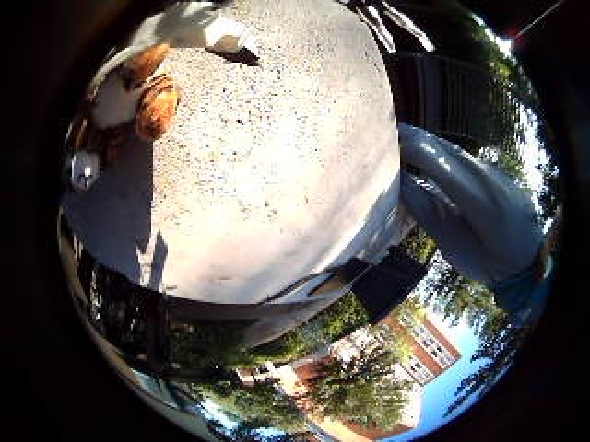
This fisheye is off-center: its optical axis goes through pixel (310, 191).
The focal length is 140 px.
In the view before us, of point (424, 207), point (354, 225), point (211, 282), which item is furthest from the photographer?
point (424, 207)

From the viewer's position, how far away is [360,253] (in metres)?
0.513

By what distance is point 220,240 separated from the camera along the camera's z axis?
17.0 cm

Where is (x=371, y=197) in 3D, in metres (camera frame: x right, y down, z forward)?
(0.155, -0.015, 0.324)

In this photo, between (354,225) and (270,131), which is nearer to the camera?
(270,131)

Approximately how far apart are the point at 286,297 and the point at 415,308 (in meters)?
7.194

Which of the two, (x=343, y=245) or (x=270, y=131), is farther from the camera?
(x=343, y=245)

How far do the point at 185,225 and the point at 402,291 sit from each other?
974mm

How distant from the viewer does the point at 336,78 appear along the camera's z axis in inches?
5.14

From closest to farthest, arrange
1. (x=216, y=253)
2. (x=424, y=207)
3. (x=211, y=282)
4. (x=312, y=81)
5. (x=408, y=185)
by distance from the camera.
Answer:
(x=312, y=81)
(x=216, y=253)
(x=211, y=282)
(x=424, y=207)
(x=408, y=185)

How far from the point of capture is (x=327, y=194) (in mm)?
230

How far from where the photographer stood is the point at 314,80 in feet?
0.398

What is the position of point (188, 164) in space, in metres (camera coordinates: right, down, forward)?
(-0.116, -0.038, 0.105)

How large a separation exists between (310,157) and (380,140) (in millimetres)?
160

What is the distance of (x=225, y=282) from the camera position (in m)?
0.225

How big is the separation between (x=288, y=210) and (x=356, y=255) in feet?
1.351

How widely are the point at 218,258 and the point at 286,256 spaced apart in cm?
12.9

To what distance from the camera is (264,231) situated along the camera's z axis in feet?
0.661

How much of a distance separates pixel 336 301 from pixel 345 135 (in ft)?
15.405

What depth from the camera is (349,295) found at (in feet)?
11.732

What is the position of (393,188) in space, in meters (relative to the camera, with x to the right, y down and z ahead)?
(0.257, -0.046, 0.377)

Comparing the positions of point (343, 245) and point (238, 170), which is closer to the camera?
point (238, 170)

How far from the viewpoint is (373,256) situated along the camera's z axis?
2.325 ft
